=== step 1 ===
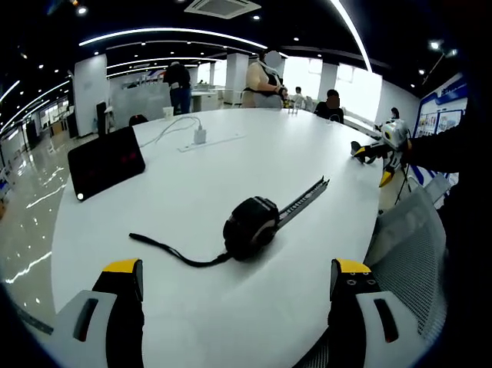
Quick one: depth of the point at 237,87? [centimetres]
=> 524.6 cm
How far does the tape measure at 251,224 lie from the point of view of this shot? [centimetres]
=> 19.8 cm
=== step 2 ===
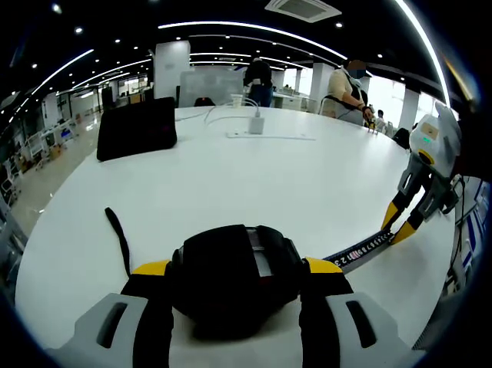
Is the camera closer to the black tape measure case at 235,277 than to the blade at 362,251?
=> Yes
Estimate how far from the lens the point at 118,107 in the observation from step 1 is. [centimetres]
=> 80.4 cm
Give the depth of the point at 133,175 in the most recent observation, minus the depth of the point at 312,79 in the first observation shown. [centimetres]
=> -368.2 cm
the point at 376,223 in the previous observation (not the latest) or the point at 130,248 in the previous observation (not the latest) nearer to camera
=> The point at 130,248 in the previous observation (not the latest)
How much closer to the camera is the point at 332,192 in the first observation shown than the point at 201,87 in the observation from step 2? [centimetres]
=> 57.8 cm
